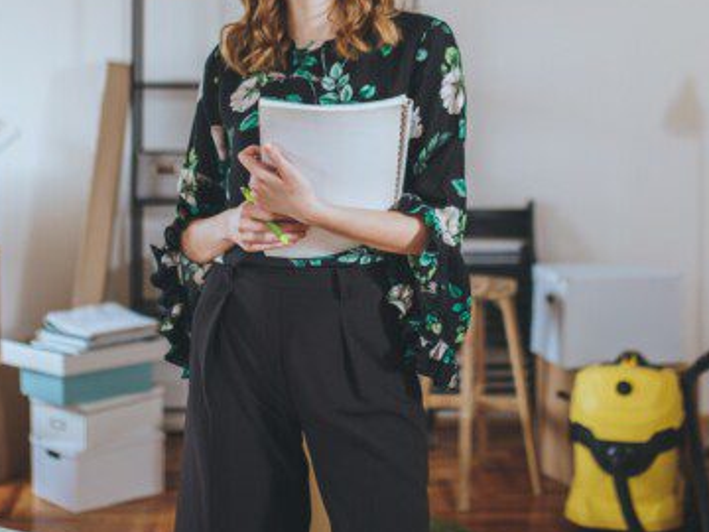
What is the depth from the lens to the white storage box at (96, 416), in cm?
345.1
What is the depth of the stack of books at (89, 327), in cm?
350.4
